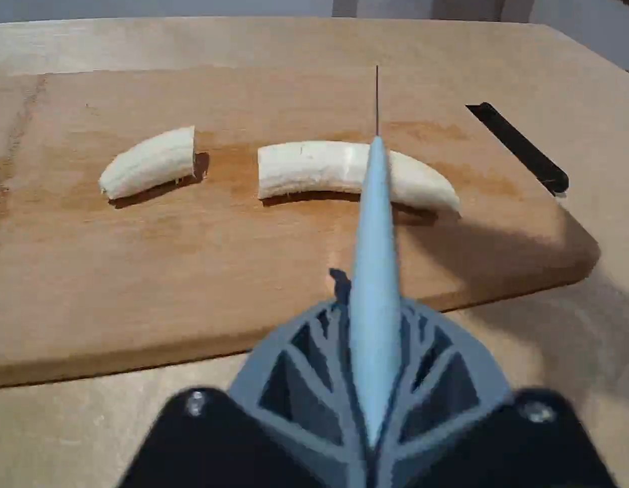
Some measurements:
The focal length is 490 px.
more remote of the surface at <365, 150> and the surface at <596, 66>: the surface at <596, 66>
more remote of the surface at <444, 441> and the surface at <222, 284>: the surface at <222, 284>
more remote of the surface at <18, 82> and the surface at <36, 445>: the surface at <18, 82>
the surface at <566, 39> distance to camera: 0.608 meters
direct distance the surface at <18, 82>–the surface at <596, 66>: 0.613 meters
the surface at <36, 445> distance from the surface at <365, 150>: 0.203 meters
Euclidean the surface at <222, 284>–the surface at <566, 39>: 0.623 meters
